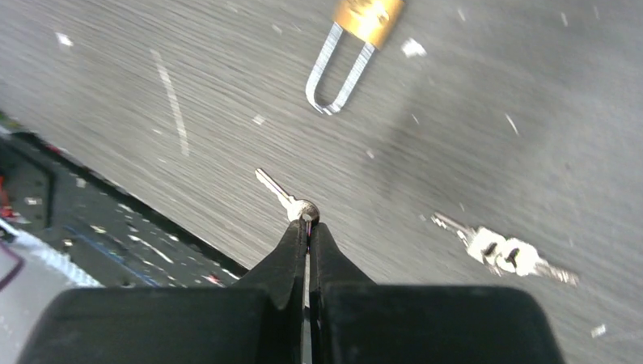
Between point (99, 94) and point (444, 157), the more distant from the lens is point (99, 94).
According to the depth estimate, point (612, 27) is 15.8 cm from the camera.
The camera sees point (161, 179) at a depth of 28.3 cm.
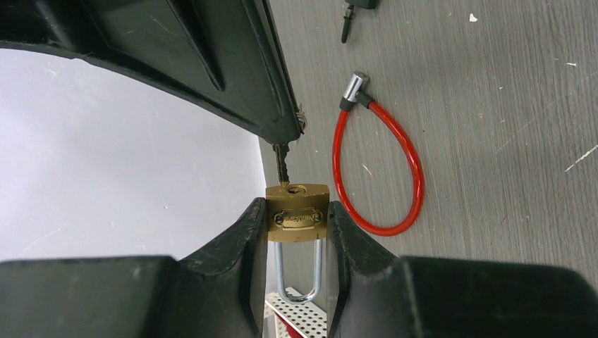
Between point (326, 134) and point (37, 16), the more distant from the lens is point (326, 134).
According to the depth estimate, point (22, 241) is 51.3 cm from the camera.
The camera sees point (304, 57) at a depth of 55.9 cm.
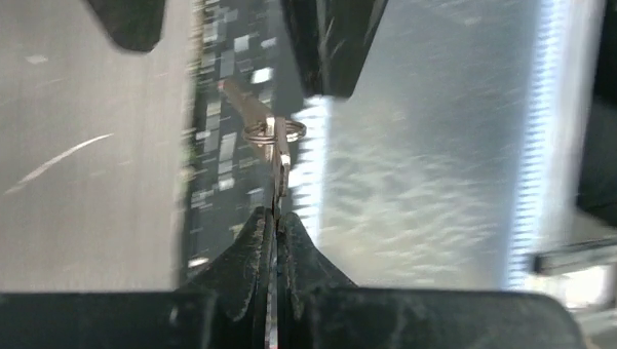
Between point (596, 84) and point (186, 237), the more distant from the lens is point (596, 84).
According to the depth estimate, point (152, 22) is 12.0 cm from the camera.
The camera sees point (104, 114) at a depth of 33.5 cm.
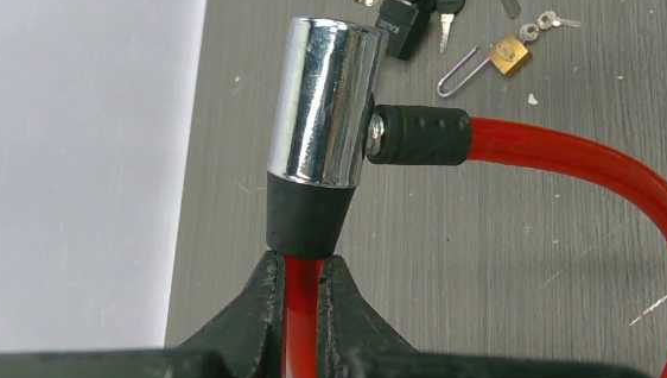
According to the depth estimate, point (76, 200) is 66.4 cm from the camera.
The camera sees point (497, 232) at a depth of 42.0 cm.
